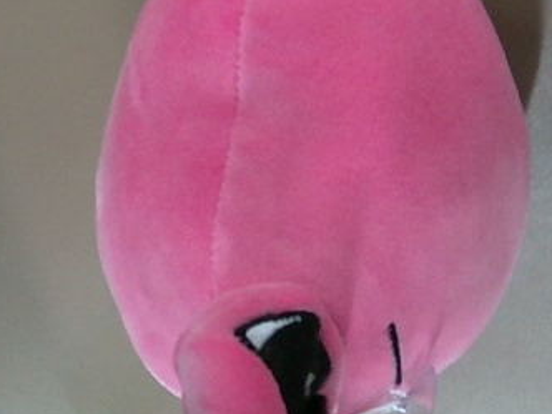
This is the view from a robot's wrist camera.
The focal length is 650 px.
I want the one farther from the camera, pixel (241,378) or the toy at (316,143). Answer: the toy at (316,143)
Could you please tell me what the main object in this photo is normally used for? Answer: It looks like a soft plush toy, which is normally used for play or cuddling.
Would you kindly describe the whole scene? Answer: A rounded, bright pink object with a soft, fuzzy surface fills most of the view against a plain greyish background. Near the bottom there is a smaller rounded pink part with a black and white marking, and a short dark line beside it.
How far away from the viewer does pixel (479,265) sit? Report lengths in cm. Answer: approx. 17.4 centimeters
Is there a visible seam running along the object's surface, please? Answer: Yes, a stitched seam runs down its surface.
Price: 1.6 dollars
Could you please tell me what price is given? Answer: The price given is 1.6 dollars.
